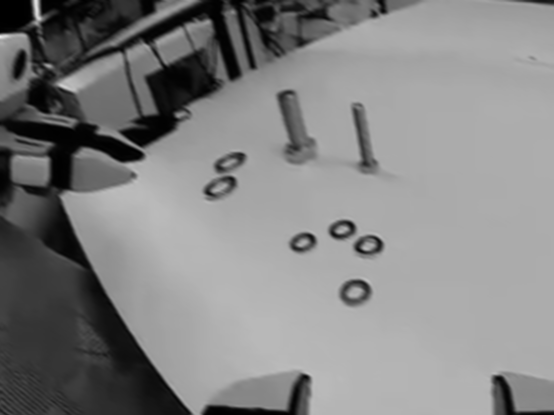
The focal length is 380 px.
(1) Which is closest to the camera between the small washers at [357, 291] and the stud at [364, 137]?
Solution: The small washers is the nearer one.
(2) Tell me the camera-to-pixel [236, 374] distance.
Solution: Close to 0.202 meters.
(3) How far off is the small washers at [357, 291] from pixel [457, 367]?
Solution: They're about 0.078 meters apart.
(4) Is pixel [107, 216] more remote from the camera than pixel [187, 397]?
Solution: yes
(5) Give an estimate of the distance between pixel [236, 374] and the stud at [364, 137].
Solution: I'd say 0.206 meters.
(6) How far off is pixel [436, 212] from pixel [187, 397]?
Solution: Roughly 0.205 meters in a straight line.
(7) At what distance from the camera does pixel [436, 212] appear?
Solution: It's about 0.249 meters away.
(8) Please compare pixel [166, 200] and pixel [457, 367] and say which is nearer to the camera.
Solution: Pixel [457, 367] is nearer.
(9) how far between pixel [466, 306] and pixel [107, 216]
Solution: The distance is about 0.387 meters.
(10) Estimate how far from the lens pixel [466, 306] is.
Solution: Looks like 0.183 meters.
